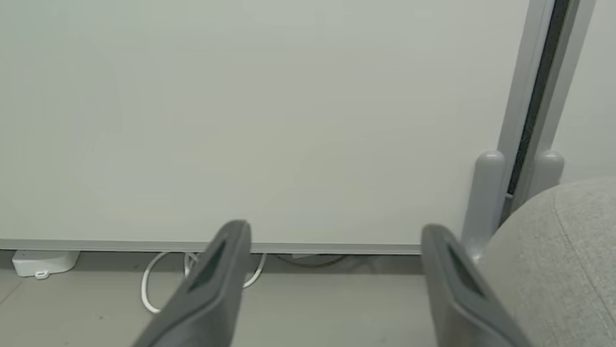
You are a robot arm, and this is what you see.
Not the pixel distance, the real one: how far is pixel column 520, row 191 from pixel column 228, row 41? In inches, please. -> A straight line from pixel column 520, row 191 to pixel column 228, row 41 would be 18 inches long.
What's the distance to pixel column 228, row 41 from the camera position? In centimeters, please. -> From the lens, pixel column 228, row 41 is about 54 centimeters away.
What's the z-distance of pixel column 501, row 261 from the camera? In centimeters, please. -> The z-distance from the camera to pixel column 501, row 261 is 32 centimeters.
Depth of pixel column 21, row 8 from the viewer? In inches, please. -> Measured from the camera, pixel column 21, row 8 is 21 inches away.
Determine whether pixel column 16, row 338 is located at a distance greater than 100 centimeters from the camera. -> No
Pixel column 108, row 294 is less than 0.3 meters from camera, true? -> No
